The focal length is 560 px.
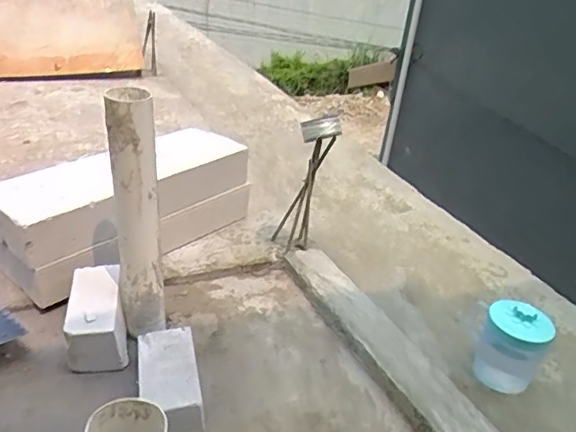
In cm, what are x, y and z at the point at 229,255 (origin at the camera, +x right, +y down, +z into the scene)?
(-14.9, 10.1, 142.1)

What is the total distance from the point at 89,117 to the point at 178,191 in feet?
2.246

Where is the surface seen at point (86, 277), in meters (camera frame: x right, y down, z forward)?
(-0.404, 0.124, 1.128)

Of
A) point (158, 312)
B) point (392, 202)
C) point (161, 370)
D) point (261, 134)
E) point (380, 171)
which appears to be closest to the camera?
point (161, 370)

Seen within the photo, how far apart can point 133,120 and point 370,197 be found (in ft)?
3.631

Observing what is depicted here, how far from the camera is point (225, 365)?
1.110 m

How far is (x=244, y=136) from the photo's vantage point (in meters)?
2.301

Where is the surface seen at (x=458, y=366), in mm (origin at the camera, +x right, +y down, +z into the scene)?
(355, 313, 1170)

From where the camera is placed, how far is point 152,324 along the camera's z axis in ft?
3.622

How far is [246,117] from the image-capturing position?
244.6cm

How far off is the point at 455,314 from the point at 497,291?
8.38 inches

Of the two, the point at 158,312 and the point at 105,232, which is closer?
the point at 158,312

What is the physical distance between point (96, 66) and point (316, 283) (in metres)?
1.776

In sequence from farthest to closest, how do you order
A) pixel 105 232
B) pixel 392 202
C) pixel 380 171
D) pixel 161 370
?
pixel 380 171, pixel 392 202, pixel 105 232, pixel 161 370

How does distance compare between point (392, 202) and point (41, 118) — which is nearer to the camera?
point (392, 202)

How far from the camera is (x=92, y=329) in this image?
1.008 metres

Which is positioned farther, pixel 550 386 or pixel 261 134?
pixel 261 134

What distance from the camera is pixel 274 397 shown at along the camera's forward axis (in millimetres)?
1057

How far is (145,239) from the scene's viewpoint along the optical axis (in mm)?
1004

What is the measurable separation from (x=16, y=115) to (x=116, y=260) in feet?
4.126

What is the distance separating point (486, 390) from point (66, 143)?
1529 millimetres

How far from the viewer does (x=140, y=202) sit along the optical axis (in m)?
0.974

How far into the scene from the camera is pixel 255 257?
1.428m
